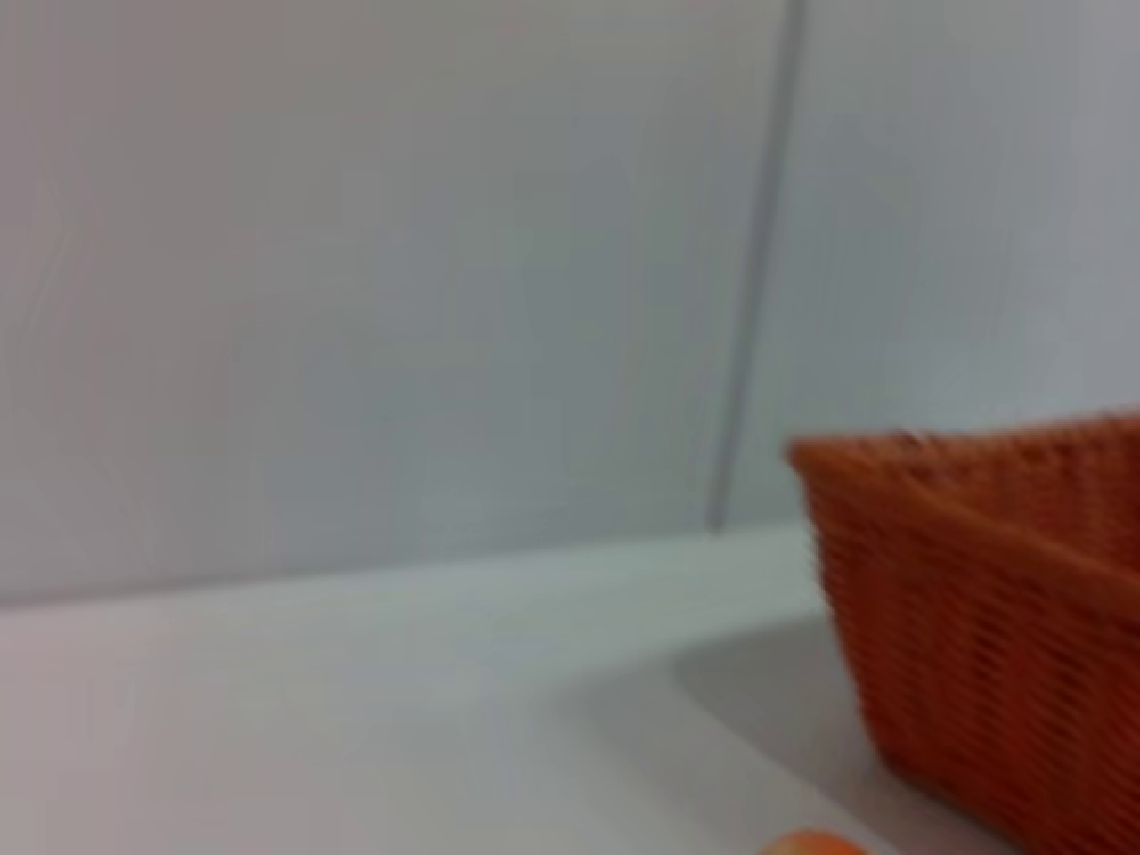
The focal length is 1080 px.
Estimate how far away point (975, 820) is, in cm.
39.1
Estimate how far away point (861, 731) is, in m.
0.45
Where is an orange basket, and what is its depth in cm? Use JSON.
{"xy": [998, 626], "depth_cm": 35.1}
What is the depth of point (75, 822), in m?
0.34
